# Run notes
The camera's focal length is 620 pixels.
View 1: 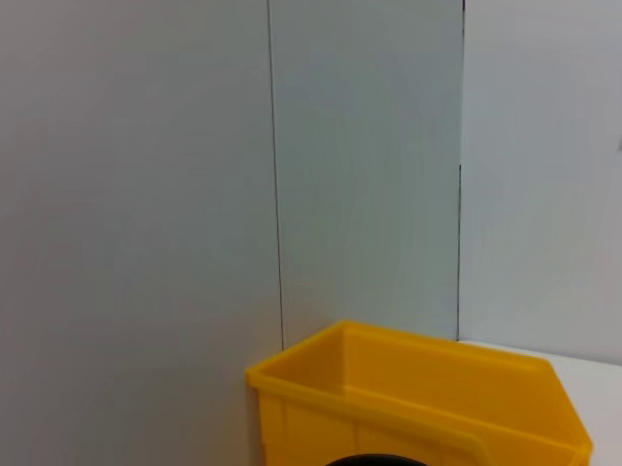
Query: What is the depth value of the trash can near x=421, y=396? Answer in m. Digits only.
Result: 0.527
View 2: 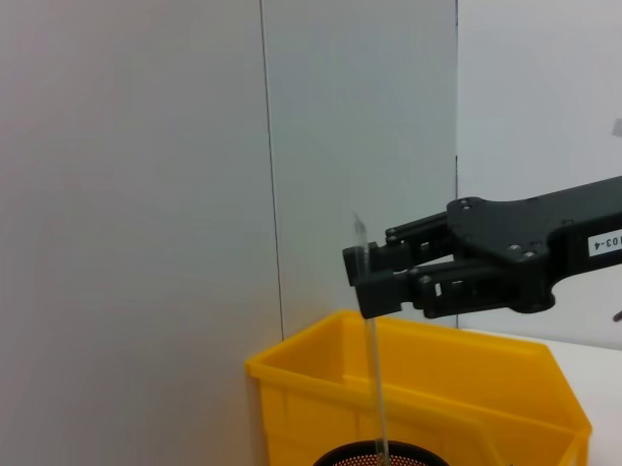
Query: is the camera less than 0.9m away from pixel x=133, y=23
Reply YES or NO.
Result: YES
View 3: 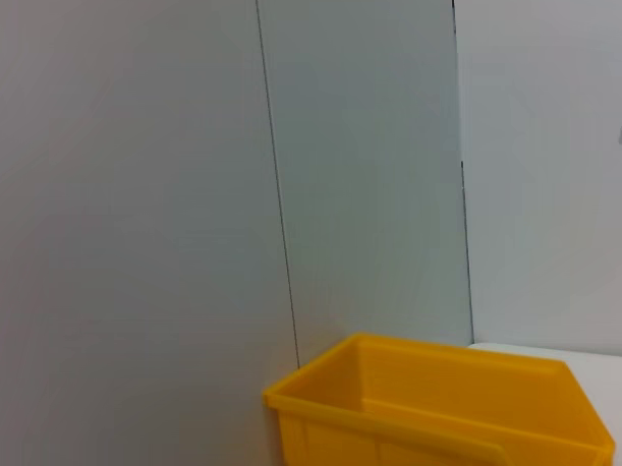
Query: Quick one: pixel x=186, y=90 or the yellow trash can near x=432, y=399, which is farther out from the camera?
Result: yellow trash can near x=432, y=399
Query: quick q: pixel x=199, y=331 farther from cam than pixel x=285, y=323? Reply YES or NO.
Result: NO
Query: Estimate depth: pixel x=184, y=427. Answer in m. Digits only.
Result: 0.397
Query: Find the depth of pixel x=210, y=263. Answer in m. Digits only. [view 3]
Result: 0.413
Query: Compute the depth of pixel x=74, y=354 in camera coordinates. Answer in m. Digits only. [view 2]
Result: 0.336
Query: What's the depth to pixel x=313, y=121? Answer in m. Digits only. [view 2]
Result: 0.517
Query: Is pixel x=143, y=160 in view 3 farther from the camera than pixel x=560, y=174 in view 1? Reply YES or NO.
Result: NO
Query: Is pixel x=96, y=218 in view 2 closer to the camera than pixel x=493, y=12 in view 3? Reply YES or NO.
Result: YES
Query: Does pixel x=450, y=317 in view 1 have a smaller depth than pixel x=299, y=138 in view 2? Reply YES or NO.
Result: NO
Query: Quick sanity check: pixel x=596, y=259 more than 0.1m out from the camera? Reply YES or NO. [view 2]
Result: YES
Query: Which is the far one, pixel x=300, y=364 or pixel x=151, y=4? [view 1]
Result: pixel x=300, y=364
